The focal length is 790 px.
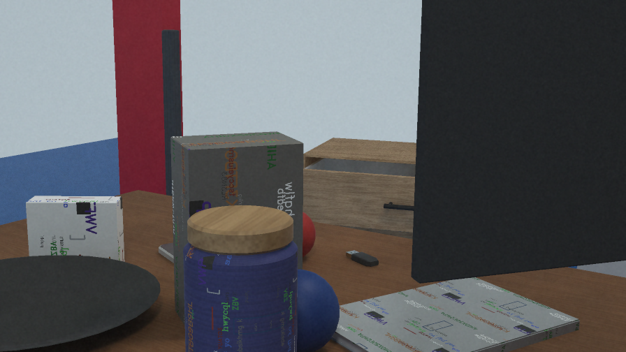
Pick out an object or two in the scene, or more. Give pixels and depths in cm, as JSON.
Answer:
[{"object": "plug", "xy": [362, 258], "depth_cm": 83.9}, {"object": "jar", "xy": [240, 281], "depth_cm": 46.7}, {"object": "box", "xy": [75, 226], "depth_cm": 79.8}]

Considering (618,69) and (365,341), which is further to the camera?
(365,341)

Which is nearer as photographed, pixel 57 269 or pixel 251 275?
pixel 251 275

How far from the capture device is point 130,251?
0.88 meters

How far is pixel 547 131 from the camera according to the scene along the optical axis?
372 mm

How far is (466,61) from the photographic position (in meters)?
0.35

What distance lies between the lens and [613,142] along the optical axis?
38.6 cm

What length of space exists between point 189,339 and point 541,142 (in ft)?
0.82

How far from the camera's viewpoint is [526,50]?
36.0 cm

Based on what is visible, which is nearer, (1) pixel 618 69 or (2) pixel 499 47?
(2) pixel 499 47

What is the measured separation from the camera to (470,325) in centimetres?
66.1

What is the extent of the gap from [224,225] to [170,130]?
2.40m

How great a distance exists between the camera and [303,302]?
1.935 ft

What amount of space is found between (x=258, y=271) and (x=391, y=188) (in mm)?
1412

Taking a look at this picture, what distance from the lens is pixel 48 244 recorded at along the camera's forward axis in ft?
2.63

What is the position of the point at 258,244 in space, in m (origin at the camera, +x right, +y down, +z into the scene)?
(-0.033, 0.041, 0.468)

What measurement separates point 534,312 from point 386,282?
0.513 feet

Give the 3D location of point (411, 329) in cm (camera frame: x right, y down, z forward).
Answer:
(8.2, 12.7, 65.0)
